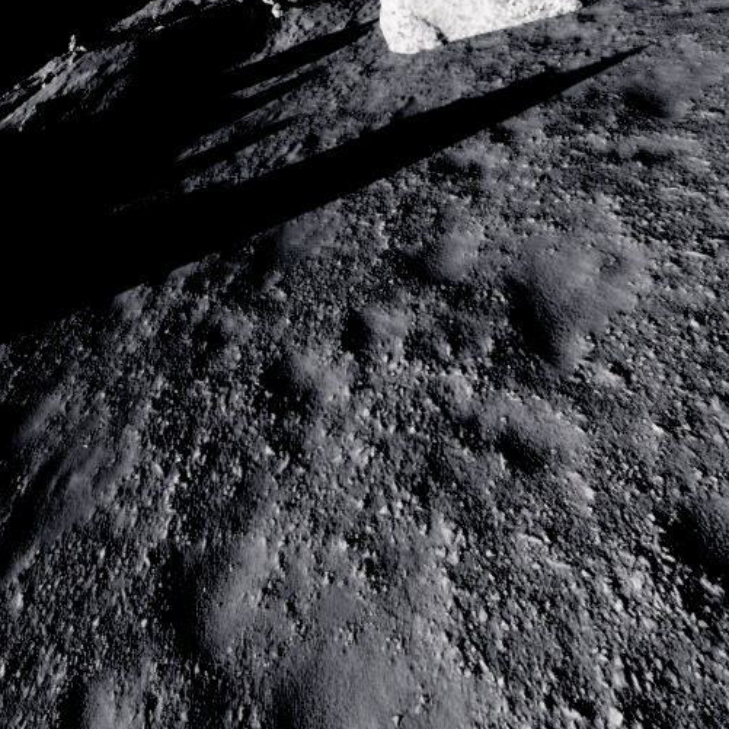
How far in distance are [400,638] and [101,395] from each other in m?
4.96

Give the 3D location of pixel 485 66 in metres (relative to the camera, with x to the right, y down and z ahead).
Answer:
(2.37, -5.86, 8.60)

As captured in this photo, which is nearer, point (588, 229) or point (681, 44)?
point (588, 229)

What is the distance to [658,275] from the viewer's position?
13.8 ft

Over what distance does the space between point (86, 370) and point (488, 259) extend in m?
5.66

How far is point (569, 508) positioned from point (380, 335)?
8.57 ft

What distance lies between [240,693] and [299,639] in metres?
0.52

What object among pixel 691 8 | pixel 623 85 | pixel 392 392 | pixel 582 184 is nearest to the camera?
pixel 392 392

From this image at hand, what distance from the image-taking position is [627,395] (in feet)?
12.1

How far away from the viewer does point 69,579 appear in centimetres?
478

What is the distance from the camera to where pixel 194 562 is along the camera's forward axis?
4.38 metres

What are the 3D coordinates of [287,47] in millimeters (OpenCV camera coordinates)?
(-2656, -11022, 15587)

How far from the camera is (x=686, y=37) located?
654 centimetres

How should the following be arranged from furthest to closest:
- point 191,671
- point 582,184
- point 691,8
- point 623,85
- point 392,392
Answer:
point 691,8 > point 623,85 > point 582,184 > point 392,392 > point 191,671

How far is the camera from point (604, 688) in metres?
2.76

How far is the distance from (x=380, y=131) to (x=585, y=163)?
416 centimetres

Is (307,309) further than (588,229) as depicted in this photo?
Yes

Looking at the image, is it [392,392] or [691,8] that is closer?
[392,392]

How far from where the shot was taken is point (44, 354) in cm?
742

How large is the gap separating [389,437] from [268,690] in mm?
2038

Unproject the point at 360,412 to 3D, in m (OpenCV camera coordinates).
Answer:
(-0.03, 0.46, 4.65)

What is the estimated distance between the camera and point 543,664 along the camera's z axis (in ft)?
9.65

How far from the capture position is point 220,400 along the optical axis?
5487 millimetres
